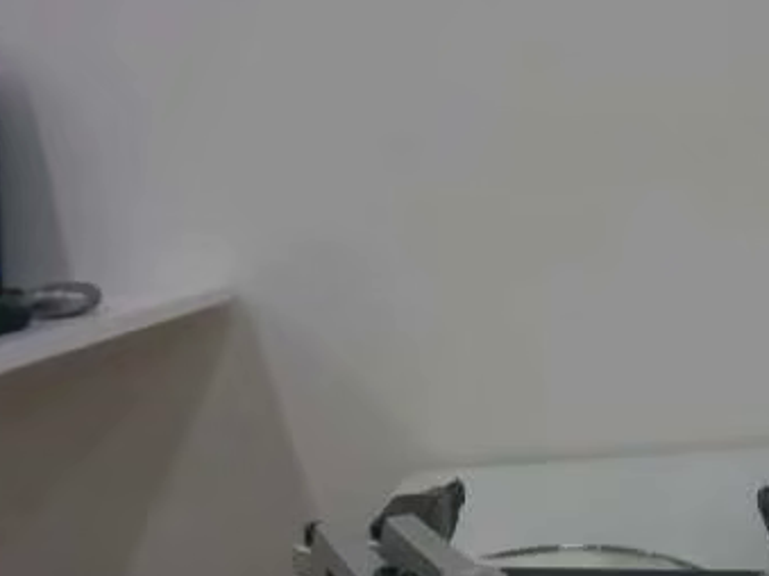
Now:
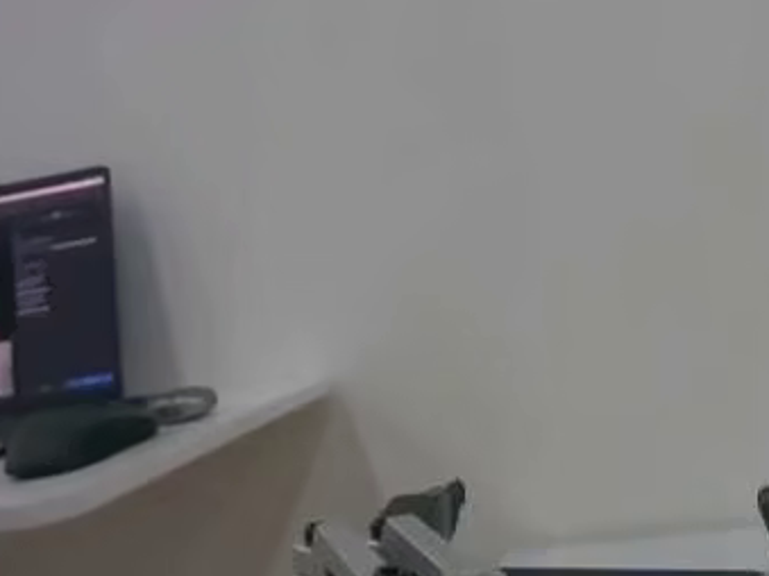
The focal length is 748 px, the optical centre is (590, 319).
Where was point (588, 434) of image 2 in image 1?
[494, 355]
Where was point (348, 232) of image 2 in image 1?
[254, 133]
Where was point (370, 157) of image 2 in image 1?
[281, 55]
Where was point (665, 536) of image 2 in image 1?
[566, 460]
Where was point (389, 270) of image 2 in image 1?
[296, 177]
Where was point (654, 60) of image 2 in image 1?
out of view
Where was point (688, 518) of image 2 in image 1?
[589, 443]
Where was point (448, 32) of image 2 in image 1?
out of view
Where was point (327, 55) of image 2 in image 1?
out of view
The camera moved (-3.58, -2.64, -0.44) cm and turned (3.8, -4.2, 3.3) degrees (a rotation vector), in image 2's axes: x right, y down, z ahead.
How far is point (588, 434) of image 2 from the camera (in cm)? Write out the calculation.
Match in image 1: (494, 355)
Lens distortion: small
Without the rotation = (494, 355) rotated by (-3.8, 4.2, -3.3) degrees = (553, 408)
Disparity in x = 553 - 588 = -35 px
Pixels from centre = 553 - 590 = -37 px
Depth = (focal length * move right - pixels from centre * move ahead) / disparity = (748 * (-3.58) - (-37) * (-0.44)) / (-35) = (-2677.84 - 16.28) / (-35) = -2694.12 / (-35) = 77.0 cm
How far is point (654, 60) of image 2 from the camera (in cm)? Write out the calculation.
Match in image 1: out of view, so can't triangulate
Depth ~ 70.8 cm
